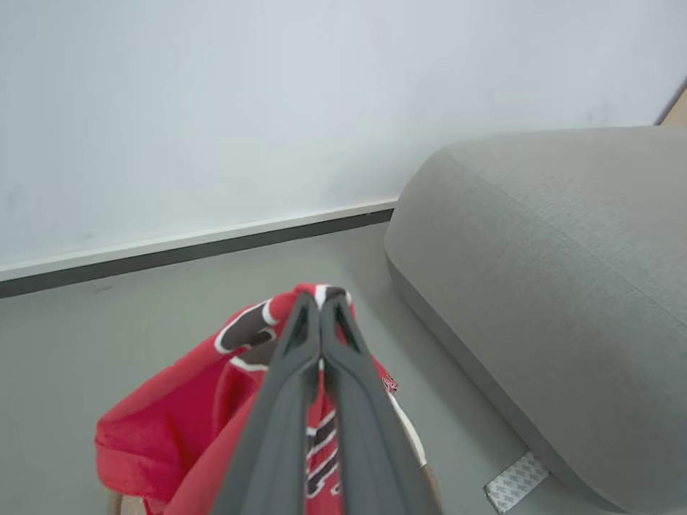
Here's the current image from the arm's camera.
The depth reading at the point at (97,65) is 45.6 cm.
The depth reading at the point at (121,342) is 55.7 cm.
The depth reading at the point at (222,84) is 55.7 cm.
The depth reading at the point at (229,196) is 69.0 cm.
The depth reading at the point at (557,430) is 45.9 cm.
